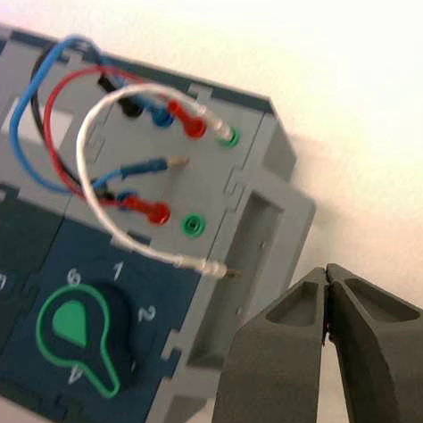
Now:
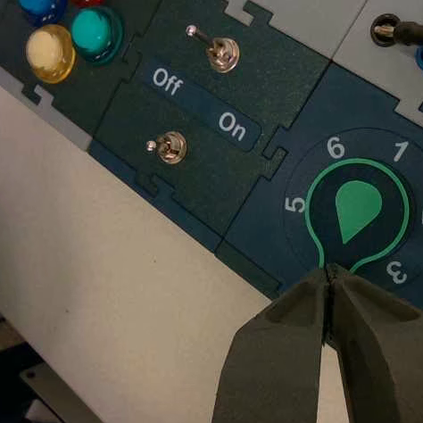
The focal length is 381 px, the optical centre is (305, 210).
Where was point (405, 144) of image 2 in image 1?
[121, 263]
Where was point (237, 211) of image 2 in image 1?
[4, 345]
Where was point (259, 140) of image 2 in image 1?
[17, 284]
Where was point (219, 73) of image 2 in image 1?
out of view
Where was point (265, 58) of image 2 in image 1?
[16, 222]
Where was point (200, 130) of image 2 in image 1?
out of view
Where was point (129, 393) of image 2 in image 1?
out of view
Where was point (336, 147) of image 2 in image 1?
[75, 276]
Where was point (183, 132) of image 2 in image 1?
out of view
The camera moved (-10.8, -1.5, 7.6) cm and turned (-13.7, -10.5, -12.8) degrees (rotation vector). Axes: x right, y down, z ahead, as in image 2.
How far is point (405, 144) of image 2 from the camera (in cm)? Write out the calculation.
In image 1: (121, 263)
Lens distortion: small
Without the rotation = (121, 263) rotated by (13.7, 10.5, 12.8) degrees = (203, 139)
Shift in x = 203 − 405 = -202 px
Pixels from centre = 203 − 305 = -102 px
Depth = (focal length × move right − pixels from centre × move ahead) ÷ shift = (381 × (-10.8) − (-102) × 7.6) ÷ (-202) = (-4114.8 − (-775.2)) ÷ (-202) = -3339.6 ÷ (-202) = 16.5 cm
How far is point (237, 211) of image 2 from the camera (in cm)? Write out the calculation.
In image 1: (4, 345)
Lens distortion: small
Without the rotation = (4, 345) rotated by (13.7, 10.5, 12.8) degrees = (102, 188)
Shift in x = 102 − 237 = -135 px
Pixels from centre = 102 − 305 = -203 px
Depth = (focal length × move right − pixels from centre × move ahead) ÷ shift = (381 × (-10.8) − (-203) × 7.6) ÷ (-135) = (-4114.8 − (-1542.8)) ÷ (-135) = -2572 ÷ (-135) = 19.1 cm
